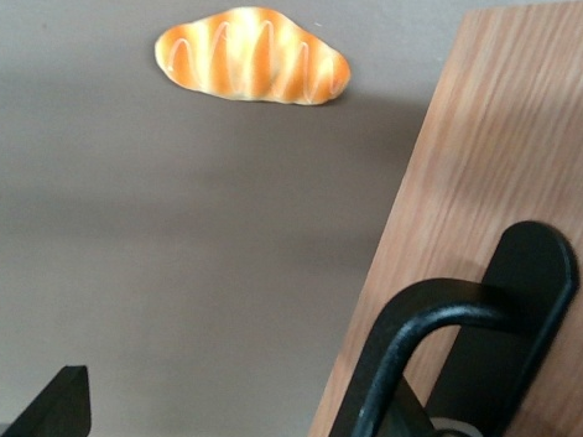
what depth is the spot at pixel (166, 218) at
38.1 centimeters from the camera.
If you measured straight from the roll at (253, 57) to the spot at pixel (563, 416) with a ruler, what would you get?
About 25.9 centimeters, straight-line.
Check: the spot at pixel (563, 416) nearer than 30 centimeters to camera? Yes or no?
Yes.
Let me know the depth of the roll at (253, 57).
Close to 30.9 centimeters.
How long would a straight line from the spot at pixel (58, 296) to the spot at pixel (568, 29) be?
39.3 centimeters or so.
